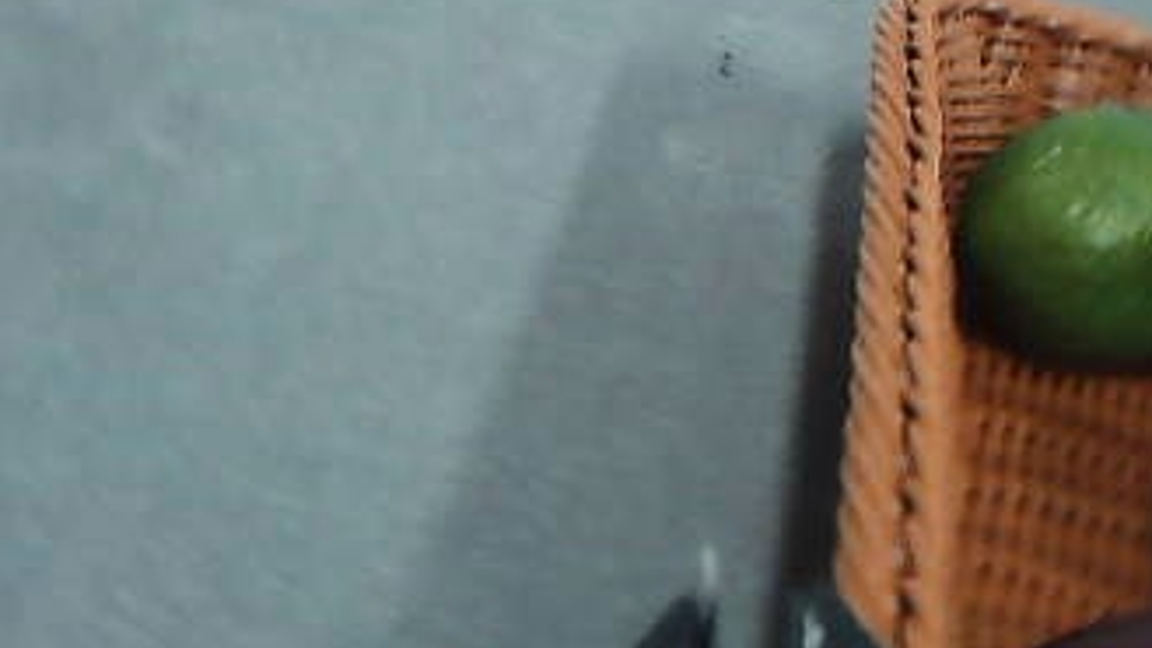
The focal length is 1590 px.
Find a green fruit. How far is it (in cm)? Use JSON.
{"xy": [1118, 222], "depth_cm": 33.7}
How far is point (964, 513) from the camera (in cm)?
31.5
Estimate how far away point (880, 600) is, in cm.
21.0
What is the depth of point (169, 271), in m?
0.324
